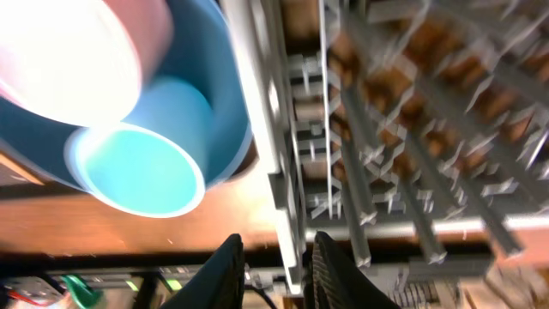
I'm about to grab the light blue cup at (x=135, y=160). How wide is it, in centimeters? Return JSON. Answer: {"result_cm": 9.4}
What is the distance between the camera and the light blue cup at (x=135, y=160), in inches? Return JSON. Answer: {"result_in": 7.7}
